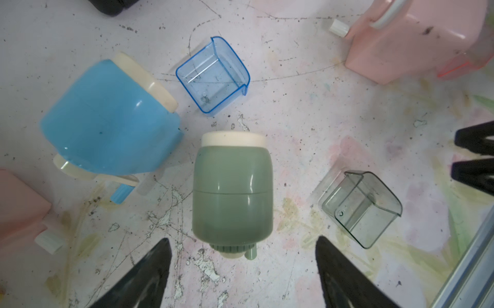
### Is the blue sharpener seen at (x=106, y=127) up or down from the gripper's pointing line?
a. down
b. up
b

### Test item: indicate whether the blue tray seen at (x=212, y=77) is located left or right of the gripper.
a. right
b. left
b

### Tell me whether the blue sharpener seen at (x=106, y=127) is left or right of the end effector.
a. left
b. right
a

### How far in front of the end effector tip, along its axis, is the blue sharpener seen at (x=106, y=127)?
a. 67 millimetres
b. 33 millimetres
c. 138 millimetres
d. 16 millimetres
b

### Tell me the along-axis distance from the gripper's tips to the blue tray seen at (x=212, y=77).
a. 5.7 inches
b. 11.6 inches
a

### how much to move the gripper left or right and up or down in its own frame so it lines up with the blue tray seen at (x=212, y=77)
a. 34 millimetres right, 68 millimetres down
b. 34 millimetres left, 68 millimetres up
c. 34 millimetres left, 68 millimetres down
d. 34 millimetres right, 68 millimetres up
b

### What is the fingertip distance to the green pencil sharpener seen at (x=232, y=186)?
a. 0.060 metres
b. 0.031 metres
b

